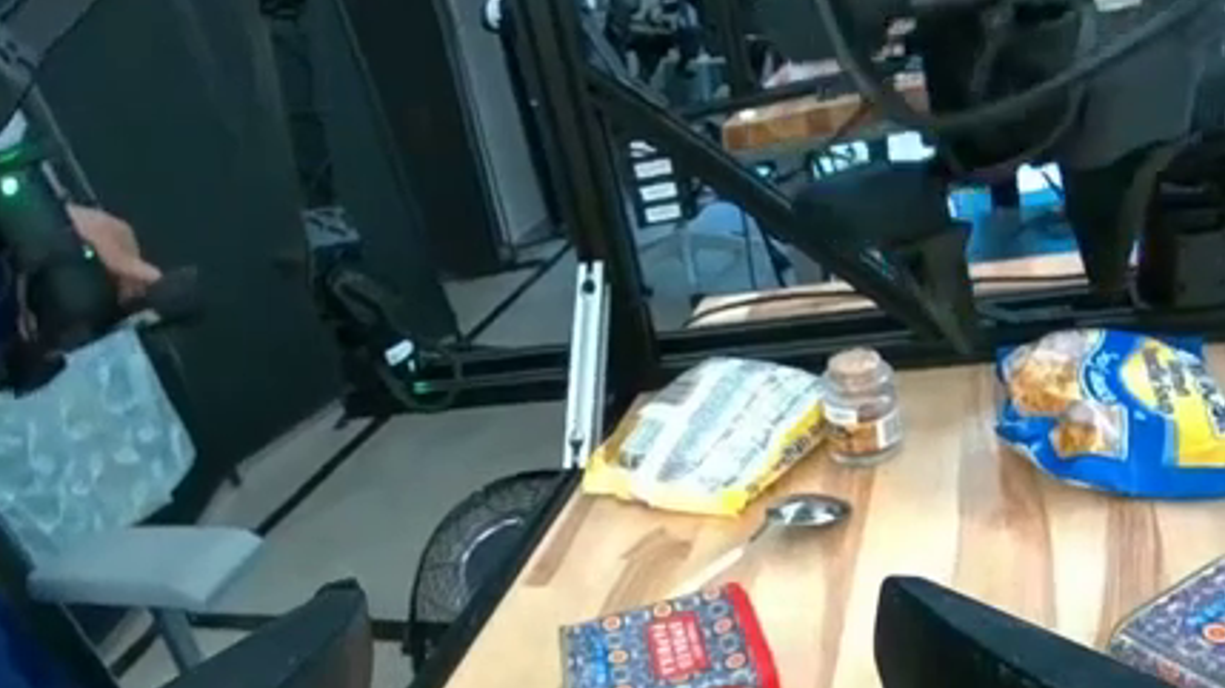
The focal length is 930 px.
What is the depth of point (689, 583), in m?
0.483
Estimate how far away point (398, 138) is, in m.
3.594
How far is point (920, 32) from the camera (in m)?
0.369
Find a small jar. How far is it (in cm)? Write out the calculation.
Pixel: (863, 426)
Opposite edges: (852, 349), (869, 462)
Span in pixels = √((869 − 852)² + (462 − 349)²) = 114 px
True span ≈ 6.5 cm
Distance from the camera = focal length × true span / span in pixels = 930 × 6.5 / 114 = 53.0 cm
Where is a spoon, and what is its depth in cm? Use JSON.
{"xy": [806, 509], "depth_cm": 49.5}
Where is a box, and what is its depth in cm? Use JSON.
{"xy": [666, 663], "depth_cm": 36.9}
